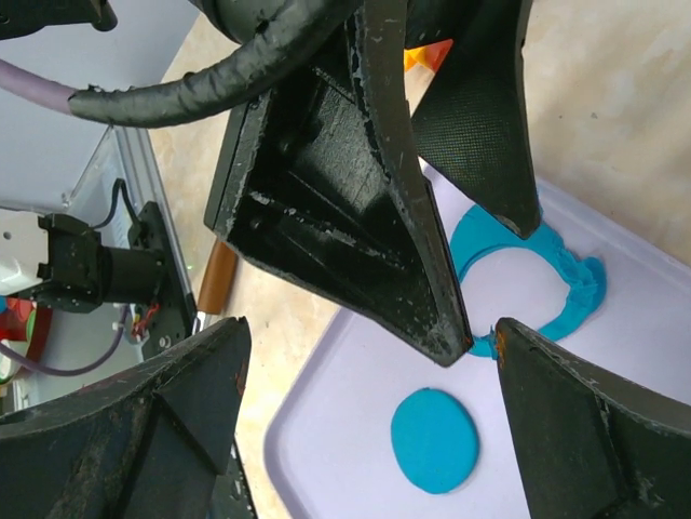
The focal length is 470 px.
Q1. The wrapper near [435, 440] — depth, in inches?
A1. Its depth is about 11.4 inches.

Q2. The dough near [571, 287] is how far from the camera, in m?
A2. The dough near [571, 287] sits about 0.239 metres away.

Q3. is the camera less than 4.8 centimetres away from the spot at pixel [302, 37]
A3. No

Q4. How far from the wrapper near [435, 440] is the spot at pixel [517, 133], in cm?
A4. Roughly 19.6 centimetres.

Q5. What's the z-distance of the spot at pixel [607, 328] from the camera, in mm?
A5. It's about 232 millimetres away.

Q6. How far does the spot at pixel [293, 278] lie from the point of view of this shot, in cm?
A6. Maybe 14.4 centimetres.

